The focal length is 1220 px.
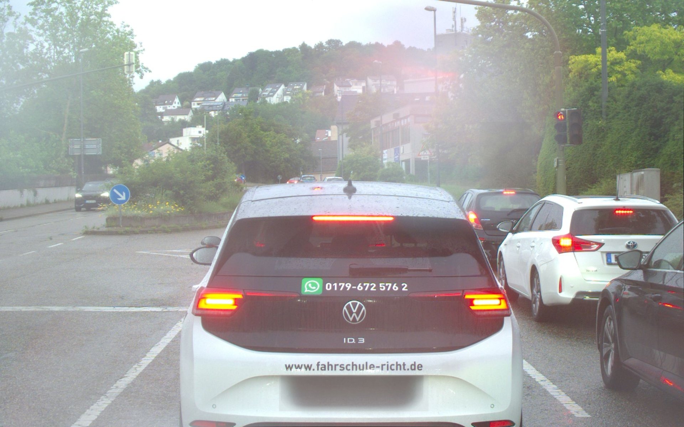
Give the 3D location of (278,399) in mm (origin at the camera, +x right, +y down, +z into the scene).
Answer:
(-289, 892, 5749)

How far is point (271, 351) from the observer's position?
577 cm

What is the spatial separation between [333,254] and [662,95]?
2479 cm

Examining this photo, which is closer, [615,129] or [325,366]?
[325,366]

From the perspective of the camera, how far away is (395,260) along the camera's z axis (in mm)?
5767

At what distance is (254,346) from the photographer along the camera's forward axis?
5874 millimetres

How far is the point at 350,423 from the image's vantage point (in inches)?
225

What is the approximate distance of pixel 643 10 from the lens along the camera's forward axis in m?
52.2

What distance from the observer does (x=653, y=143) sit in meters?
28.9

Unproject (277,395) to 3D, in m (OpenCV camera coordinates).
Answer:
(-0.29, 0.87, 5.74)

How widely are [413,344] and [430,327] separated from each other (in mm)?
115

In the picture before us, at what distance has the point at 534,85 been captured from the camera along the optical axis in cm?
4723

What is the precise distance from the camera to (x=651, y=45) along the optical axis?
5019 cm

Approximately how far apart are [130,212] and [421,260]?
30.7 metres

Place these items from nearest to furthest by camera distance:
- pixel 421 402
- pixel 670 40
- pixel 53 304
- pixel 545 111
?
pixel 421 402 < pixel 53 304 < pixel 545 111 < pixel 670 40

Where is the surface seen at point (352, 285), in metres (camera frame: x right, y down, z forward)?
(0.06, 0.36, 5.81)

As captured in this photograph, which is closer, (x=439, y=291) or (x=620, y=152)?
(x=439, y=291)

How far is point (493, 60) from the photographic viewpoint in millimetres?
57676

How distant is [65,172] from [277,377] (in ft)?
230

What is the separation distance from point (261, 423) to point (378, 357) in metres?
0.63

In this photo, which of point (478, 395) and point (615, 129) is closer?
point (478, 395)

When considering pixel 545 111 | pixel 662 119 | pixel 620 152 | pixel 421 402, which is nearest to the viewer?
pixel 421 402

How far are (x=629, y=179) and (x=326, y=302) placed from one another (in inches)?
947
